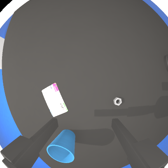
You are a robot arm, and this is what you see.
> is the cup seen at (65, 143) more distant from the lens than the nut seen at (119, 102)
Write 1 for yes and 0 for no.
0
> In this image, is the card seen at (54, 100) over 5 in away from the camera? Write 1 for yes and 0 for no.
1
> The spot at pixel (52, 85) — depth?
8.0 in.
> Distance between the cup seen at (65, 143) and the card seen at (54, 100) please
4.6 in.
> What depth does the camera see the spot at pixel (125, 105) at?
7.3 in.
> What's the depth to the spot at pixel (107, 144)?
7.2 in.
